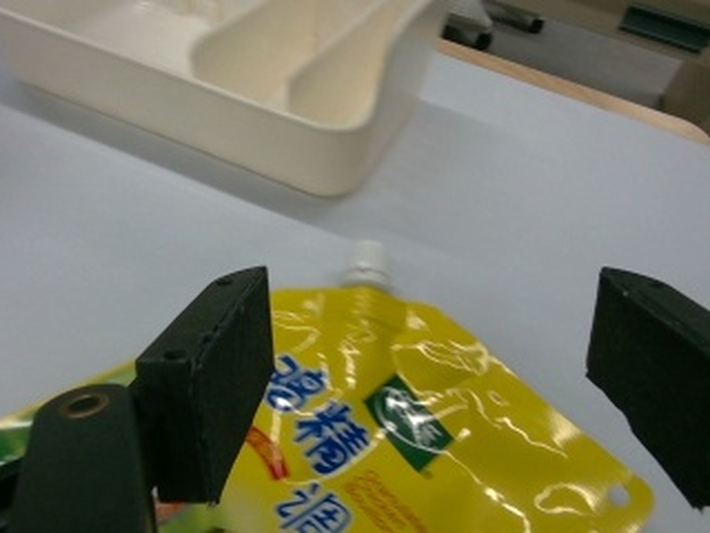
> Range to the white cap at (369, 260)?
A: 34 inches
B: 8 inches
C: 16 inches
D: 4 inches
B: 8 inches
